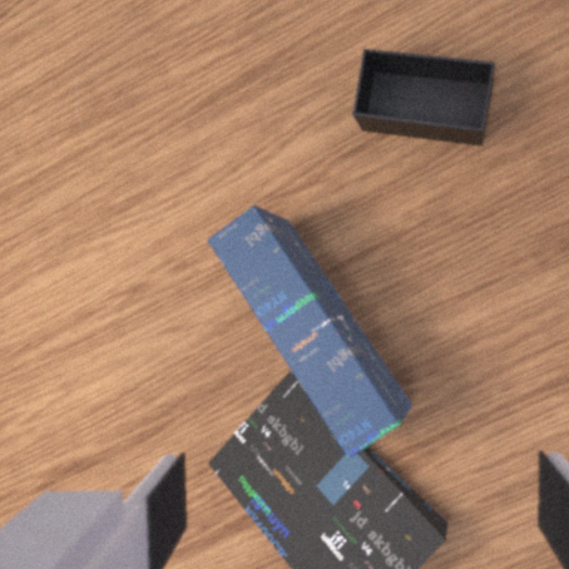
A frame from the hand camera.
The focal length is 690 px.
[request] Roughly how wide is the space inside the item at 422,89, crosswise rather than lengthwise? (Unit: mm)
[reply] approx. 39 mm
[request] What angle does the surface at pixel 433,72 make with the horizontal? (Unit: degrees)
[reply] approx. 90°
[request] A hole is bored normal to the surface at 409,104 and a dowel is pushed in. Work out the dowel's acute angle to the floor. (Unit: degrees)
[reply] approx. 90°
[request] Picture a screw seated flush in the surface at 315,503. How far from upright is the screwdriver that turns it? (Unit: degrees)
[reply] approx. 13°
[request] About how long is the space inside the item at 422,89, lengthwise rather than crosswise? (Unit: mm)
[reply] approx. 78 mm
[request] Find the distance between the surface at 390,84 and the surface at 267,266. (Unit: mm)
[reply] approx. 160 mm
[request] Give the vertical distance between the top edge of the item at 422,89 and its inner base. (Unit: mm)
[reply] approx. 39 mm
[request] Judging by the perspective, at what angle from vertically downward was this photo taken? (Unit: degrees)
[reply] approx. 16°
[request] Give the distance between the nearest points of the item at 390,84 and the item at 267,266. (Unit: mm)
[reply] approx. 79 mm
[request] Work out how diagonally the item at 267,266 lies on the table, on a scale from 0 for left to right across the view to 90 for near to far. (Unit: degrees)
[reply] approx. 56°
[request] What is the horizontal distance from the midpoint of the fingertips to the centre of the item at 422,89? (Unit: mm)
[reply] approx. 177 mm
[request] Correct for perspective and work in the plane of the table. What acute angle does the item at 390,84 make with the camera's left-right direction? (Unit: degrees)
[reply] approx. 10°
